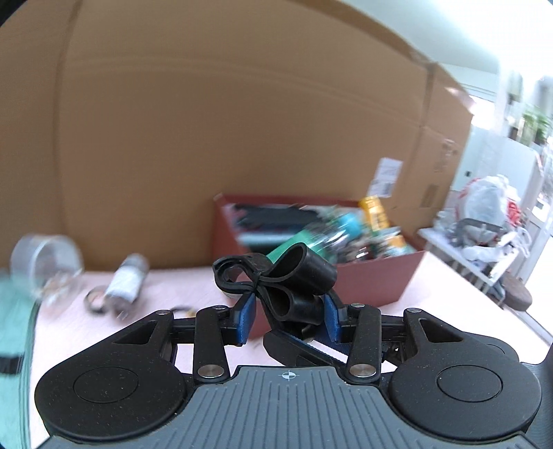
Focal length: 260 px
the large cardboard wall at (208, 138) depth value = 313 millimeters
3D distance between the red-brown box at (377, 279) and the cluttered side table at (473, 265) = 477 millimeters
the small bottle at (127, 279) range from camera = 258 millimeters
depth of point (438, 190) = 674 millimeters
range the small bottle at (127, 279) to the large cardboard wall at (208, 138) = 205 millimeters
